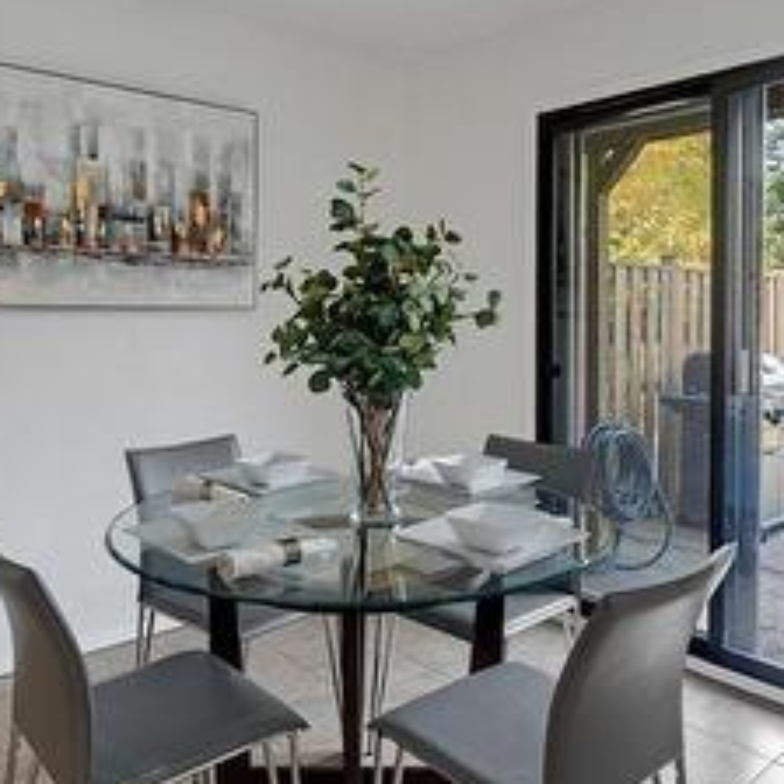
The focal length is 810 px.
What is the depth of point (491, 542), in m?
1.721
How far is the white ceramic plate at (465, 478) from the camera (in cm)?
227.5
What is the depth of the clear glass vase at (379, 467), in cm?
189.9
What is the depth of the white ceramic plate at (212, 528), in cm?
187.0
